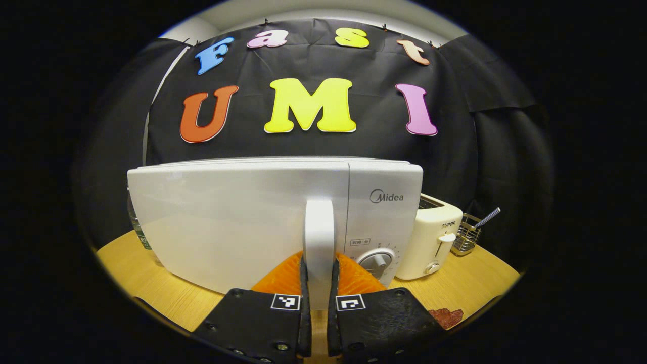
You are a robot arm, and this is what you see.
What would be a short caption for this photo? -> Gripper at a microwave door handle
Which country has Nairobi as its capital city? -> Nairobi is the capital of Kenya.
Camera-to-vertical door handle at (319,242) range? In m, please. -> 0.097
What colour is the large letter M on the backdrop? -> The letter M is yellow.
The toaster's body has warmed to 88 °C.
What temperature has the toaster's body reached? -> 88 °C
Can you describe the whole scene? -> A gripper with orange fingers is at the handle of a white Midea microwave on a wooden surface, with a toaster and a wire basket to the right. Behind them, a black cloth backdrop carries colourful letters spelling "Fast UMI".
How far away does the microwave at (227,222) sit from the point where this was shot? In m, please. -> 0.120
